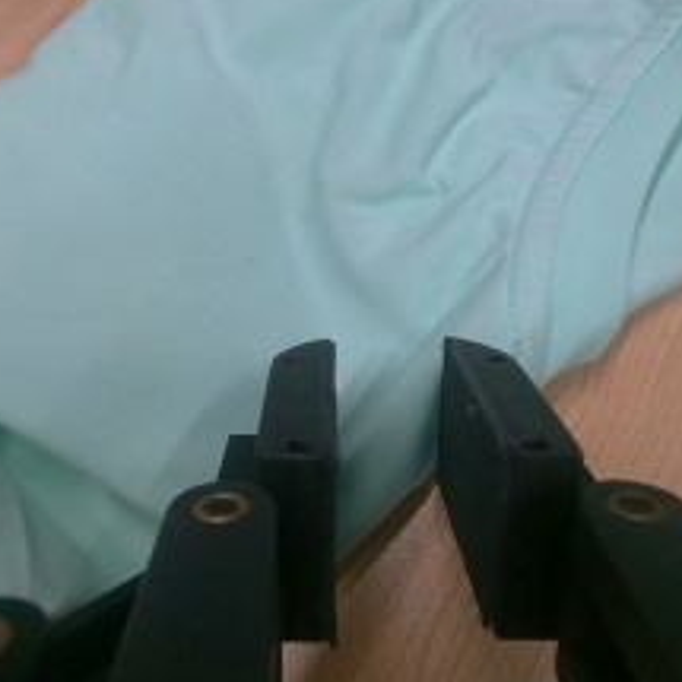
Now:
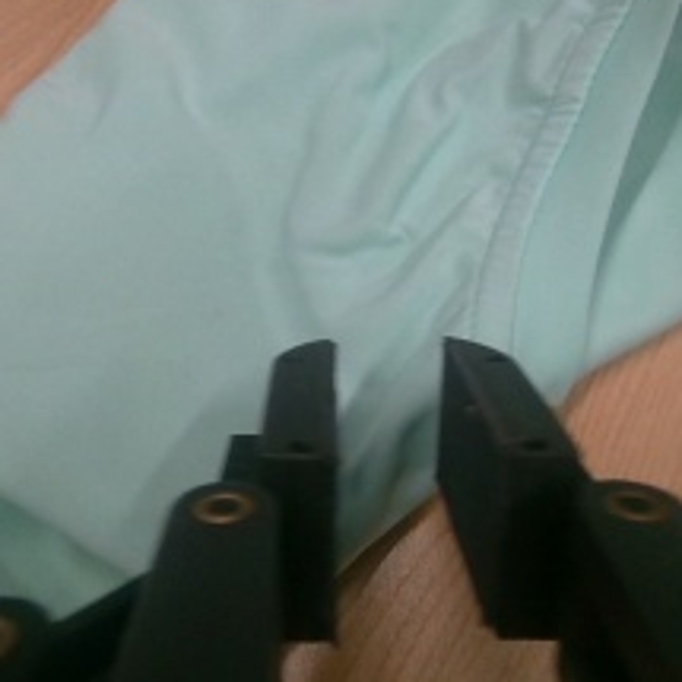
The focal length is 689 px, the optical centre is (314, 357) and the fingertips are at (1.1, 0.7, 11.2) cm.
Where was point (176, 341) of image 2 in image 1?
[204, 293]
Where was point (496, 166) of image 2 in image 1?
[541, 117]
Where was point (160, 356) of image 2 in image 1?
[189, 309]
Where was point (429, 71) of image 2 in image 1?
[464, 13]
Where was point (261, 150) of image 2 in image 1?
[289, 97]
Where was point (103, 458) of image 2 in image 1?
[135, 410]
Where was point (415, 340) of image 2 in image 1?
[451, 291]
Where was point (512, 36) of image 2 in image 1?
out of view
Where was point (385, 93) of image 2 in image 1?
[417, 35]
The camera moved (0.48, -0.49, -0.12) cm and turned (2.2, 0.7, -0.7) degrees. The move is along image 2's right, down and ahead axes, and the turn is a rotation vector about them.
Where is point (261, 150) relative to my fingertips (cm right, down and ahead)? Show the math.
Same point in image 1: (289, 97)
Lens distortion: small
Corrected for the turn = (289, 97) rotated by (-2.2, -0.7, 0.7) degrees = (284, 126)
Disparity in y = 126 - 150 = -24 px
Pixels from centre = 126 - 357 = -231 px
Depth = (focal length × move down - pixels from centre × move ahead) / disparity = (689 × (-0.49) - (-231) × (-0.12)) / (-24) = (-337.61 - 27.72) / (-24) = -365.33 / (-24) = 15.2 cm
Right of the camera = (x - centre x) × depth / focal length = (261 - 314) × 15.2 / 689 = -1.2 cm
Down from the camera = (y - centre y) × depth / focal length = (150 - 357) × 15.2 / 689 = -4.6 cm
From the fingertips = (right, down, depth) - fingertips = (-1.2, -4.6, 15.2) - (1.1, 0.7, 11.2) = (-2.3, -5.3, 4.0) cm
If I closed now, would that point be between the fingertips? no
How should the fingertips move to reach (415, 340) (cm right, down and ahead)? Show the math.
Same point in image 1: (451, 291)
Lens distortion: small
Corrected for the turn = (451, 291) rotated by (-2.2, -0.7, 0.7) degrees = (443, 319)
Disparity in x = 443 - 415 = 28 px
Pixels from centre = 443 - 314 = 129 px
Depth = (focal length × move right - pixels from centre × move ahead) / disparity = (689 × 0.48 - 129 × (-0.12)) / 28 = (330.72 - (-15.48)) / 28 = 346.2 / 28 = 12.4 cm
Right of the camera = (x - centre x) × depth / focal length = (415 - 314) × 12.4 / 689 = 1.8 cm
Down from the camera = (y - centre y) × depth / focal length = (340 - 357) × 12.4 / 689 = -0.3 cm
From the fingertips = (right, down, depth) - fingertips = (1.8, -0.3, 12.4) - (1.1, 0.7, 11.2) = (0.7, -1.0, 1.2) cm
If I closed now, would that point be between the fingertips? maybe
